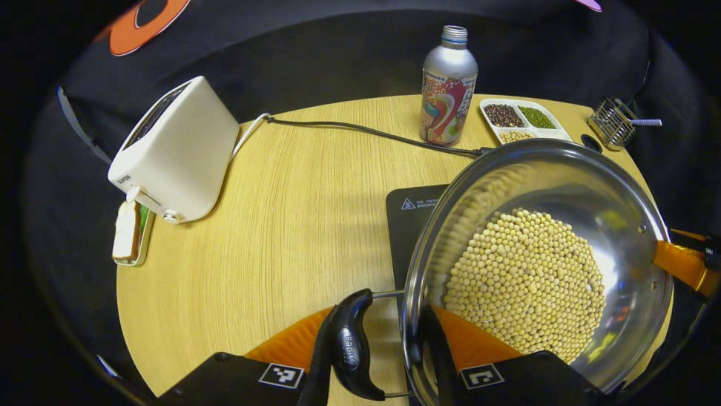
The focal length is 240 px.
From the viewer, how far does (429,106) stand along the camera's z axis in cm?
23.9

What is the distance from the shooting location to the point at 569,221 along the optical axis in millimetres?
159

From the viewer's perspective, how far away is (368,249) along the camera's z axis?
0.231 meters

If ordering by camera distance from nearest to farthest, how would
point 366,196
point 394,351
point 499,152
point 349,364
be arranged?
point 349,364 < point 499,152 < point 394,351 < point 366,196

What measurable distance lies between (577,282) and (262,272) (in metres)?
0.315

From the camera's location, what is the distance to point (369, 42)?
0.332m

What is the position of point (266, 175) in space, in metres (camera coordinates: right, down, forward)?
(-0.129, -0.043, 0.306)

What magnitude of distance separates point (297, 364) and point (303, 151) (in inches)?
11.67

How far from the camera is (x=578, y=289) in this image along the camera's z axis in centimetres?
13.0

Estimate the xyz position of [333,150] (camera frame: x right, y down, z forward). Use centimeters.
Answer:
(-3.7, -8.0, 31.1)

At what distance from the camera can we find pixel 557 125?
0.270 m

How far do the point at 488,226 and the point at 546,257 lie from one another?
0.066 m

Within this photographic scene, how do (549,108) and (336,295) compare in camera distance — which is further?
(549,108)

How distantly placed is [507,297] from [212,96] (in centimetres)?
44.4

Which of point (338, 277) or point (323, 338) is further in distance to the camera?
point (338, 277)

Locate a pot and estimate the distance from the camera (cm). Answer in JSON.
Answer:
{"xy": [540, 268], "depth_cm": 15.0}

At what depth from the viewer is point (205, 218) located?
286 millimetres

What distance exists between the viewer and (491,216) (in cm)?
17.1
